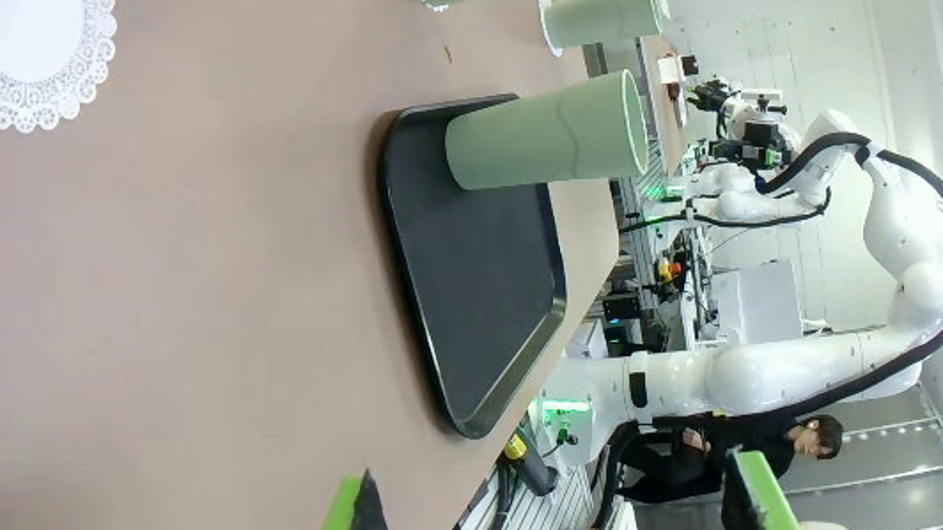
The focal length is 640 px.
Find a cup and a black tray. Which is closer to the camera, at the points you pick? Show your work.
Cup: pixel (585, 128), depth ~ 48.3 cm
Black tray: pixel (479, 250), depth ~ 57.0 cm
Compare the depths: 48.3 < 57.0
Answer: cup
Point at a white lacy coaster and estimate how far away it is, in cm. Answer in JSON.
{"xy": [57, 22], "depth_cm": 19.2}
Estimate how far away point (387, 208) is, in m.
0.421
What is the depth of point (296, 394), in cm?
32.2
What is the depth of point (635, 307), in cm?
255.9
